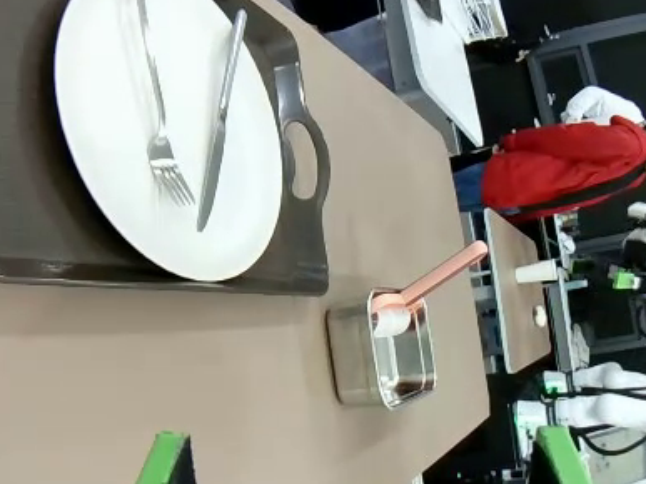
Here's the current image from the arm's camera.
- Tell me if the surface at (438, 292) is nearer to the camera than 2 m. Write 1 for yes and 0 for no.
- 1
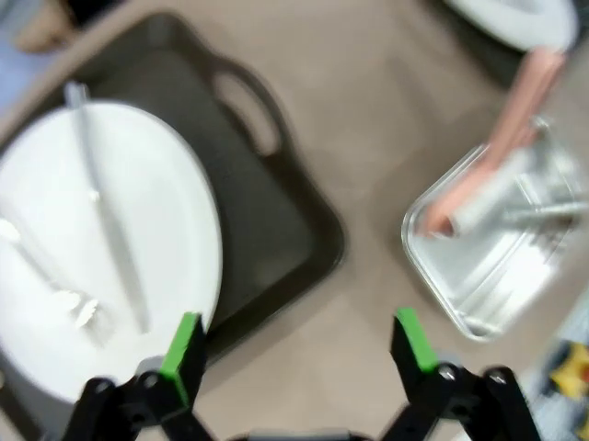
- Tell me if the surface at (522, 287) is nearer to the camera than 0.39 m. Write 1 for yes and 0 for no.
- 1
